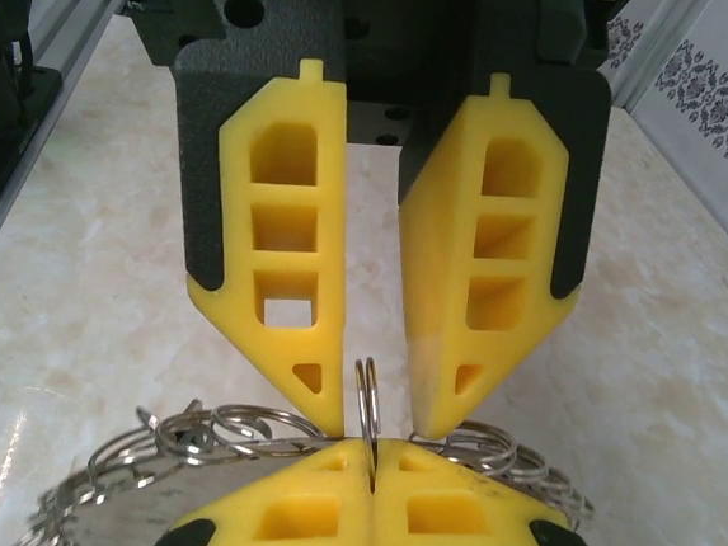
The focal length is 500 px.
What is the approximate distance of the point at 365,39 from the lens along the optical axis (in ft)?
0.329

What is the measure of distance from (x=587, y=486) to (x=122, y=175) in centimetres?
40.9

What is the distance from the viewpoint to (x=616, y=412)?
35.8 cm

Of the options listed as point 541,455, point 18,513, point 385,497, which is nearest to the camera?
point 385,497

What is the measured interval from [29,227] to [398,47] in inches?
13.47

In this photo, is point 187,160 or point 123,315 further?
point 123,315

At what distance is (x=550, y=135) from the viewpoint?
85 millimetres

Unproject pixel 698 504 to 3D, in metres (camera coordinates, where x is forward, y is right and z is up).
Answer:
(0.321, 0.221, -0.153)

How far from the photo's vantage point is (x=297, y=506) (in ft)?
0.233

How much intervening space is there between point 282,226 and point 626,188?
600 millimetres

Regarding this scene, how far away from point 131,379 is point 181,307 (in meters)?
0.058

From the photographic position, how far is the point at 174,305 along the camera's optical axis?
1.092ft

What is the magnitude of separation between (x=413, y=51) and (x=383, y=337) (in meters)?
0.268

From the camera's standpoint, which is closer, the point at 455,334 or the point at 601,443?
the point at 455,334

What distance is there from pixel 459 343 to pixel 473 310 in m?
0.016

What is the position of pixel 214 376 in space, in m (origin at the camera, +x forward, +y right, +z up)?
(0.305, -0.091, -0.063)

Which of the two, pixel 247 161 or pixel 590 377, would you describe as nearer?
pixel 247 161

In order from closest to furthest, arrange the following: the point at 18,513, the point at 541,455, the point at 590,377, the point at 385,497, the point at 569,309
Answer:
the point at 385,497
the point at 569,309
the point at 18,513
the point at 541,455
the point at 590,377

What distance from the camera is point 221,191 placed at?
0.080m

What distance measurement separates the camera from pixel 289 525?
7.2cm

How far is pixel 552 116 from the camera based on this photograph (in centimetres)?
8.4

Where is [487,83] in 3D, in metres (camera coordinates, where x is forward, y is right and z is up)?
(0.082, 0.020, 0.031)

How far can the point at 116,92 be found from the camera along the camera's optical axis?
477mm
